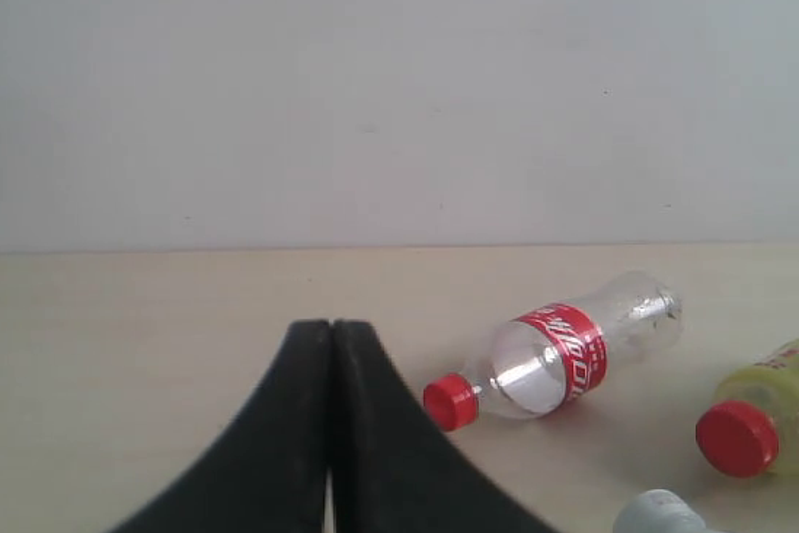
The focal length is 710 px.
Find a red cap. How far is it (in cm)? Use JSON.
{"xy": [735, 436], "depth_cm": 41.7}
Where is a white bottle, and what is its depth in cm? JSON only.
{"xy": [658, 530], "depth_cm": 32.0}
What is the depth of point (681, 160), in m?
0.709
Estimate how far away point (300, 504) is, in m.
0.067
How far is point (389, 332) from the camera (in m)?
0.564
